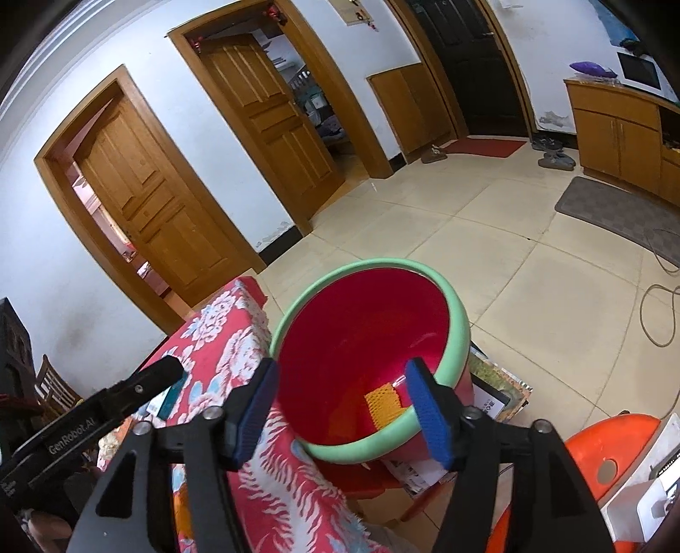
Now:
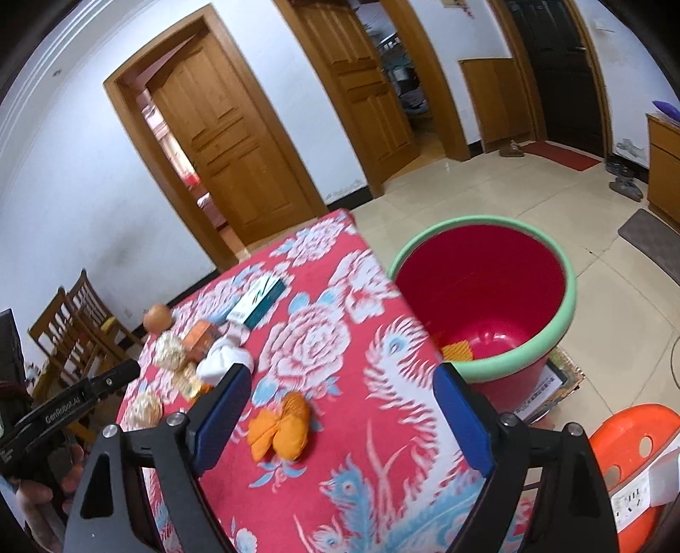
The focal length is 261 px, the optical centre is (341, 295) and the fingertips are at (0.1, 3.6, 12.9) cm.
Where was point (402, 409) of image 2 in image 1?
[264, 500]
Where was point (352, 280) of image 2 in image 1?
[232, 365]
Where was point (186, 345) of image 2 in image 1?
[119, 440]
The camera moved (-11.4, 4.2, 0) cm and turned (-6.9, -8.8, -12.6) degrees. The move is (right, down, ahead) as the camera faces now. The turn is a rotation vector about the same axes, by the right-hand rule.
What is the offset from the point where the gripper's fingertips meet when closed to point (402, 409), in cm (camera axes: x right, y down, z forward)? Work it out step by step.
Match in image 1: (264, 500)
Lens distortion: too large to triangulate
Depth by eye ≈ 18.0 cm
Right of the camera ≈ 4.6 cm
Down from the camera ≈ 8.6 cm
From the fingertips = (right, down, depth) - fingertips = (4.6, 8.6, 18.0) - (0.1, 3.6, 12.9) = (4.5, 5.0, 5.1) cm
Would the fingertips close on that exact spot? no
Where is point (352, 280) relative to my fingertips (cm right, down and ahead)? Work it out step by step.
Match in image 1: (232, 365)
Lens distortion: too large to triangulate
Depth by eye ≈ 32.3 cm
Right of the camera = (x - centre x) × depth / focal length = (352 - 341) × 32.3 / 261 = 1.4 cm
Down from the camera = (y - centre y) × depth / focal length = (280 - 295) × 32.3 / 261 = -1.9 cm
From the fingertips = (right, down, depth) - fingertips = (1.4, -1.9, 32.3) - (0.1, 3.6, 12.9) = (1.3, -5.5, 19.4) cm
Would the fingertips close on that exact spot? no
